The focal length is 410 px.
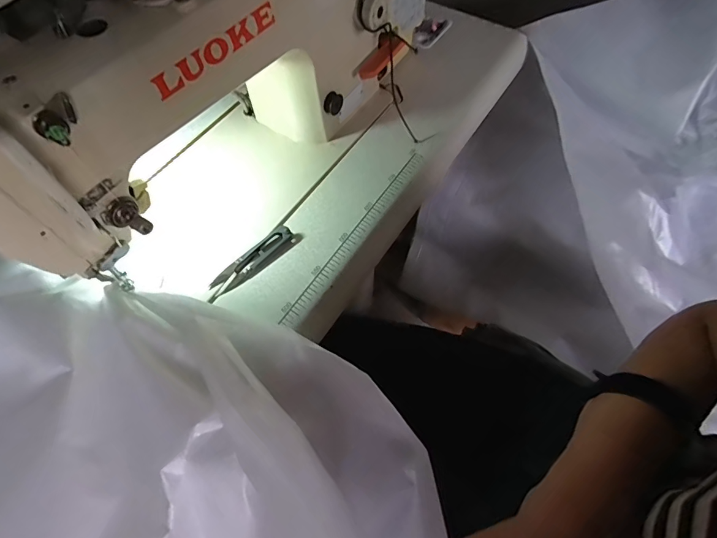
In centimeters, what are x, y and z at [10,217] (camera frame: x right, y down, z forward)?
(-22.5, -3.3, 26.6)

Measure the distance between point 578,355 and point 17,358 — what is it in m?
0.709

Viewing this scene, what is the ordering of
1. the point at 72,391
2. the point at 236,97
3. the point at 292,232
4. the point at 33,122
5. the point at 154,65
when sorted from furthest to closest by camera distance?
the point at 236,97 > the point at 292,232 > the point at 72,391 > the point at 154,65 > the point at 33,122

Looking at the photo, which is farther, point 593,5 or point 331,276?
point 593,5

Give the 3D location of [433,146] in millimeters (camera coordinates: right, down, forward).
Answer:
(94, -154, 518)

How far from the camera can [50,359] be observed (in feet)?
1.127

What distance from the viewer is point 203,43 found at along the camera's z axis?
322mm

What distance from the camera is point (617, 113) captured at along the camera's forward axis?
669 mm

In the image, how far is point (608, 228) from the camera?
60.3 centimetres

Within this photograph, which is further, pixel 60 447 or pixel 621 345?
pixel 621 345

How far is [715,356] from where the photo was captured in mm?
326

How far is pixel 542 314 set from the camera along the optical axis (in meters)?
0.683

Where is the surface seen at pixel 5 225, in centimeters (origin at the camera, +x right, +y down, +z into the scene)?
(-22.8, -2.8, 26.6)

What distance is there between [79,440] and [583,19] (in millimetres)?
903

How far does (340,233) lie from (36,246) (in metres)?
0.271

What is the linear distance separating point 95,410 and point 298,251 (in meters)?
0.232

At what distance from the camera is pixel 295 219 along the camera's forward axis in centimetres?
47.5

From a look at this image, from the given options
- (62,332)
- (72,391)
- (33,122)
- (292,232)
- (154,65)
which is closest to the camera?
(33,122)

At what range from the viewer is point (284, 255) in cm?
45.3

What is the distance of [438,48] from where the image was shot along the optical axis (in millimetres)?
622

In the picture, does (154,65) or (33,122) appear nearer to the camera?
(33,122)

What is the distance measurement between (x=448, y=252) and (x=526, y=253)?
0.433 ft

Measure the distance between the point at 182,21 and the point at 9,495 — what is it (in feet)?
1.175
